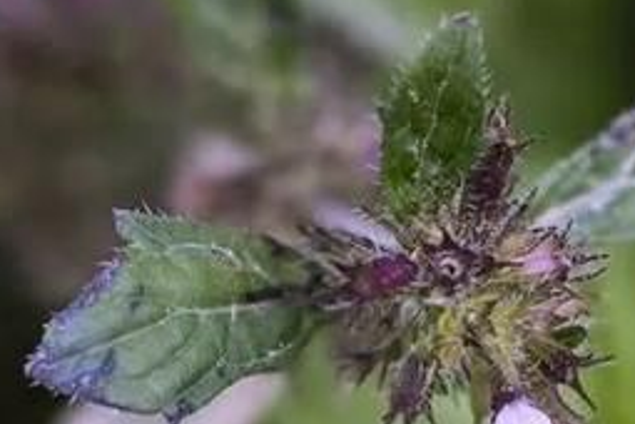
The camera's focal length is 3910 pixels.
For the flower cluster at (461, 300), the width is 0.8 in.
